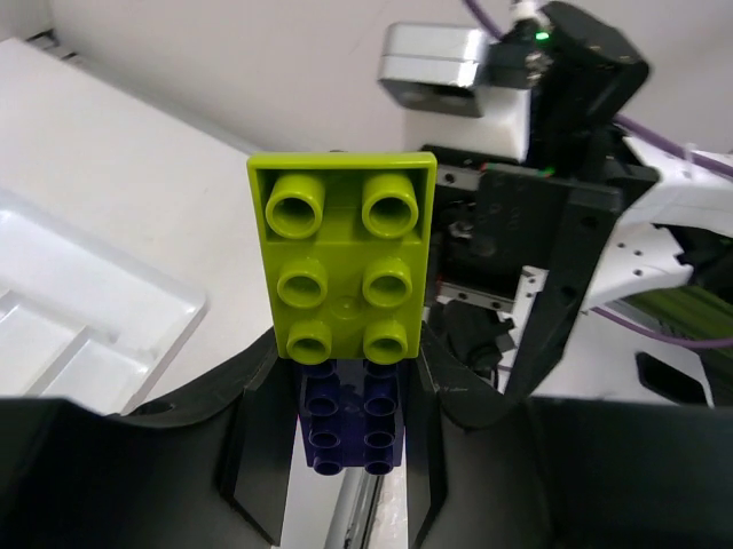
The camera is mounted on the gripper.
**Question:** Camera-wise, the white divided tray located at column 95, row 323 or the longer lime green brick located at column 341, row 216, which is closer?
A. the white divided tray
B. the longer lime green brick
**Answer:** B

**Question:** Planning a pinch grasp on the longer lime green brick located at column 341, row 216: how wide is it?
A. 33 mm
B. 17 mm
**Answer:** A

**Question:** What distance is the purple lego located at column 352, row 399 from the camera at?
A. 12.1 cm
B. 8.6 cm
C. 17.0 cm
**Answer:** A

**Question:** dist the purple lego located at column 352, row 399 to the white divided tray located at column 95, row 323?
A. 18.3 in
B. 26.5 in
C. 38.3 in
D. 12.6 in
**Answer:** A

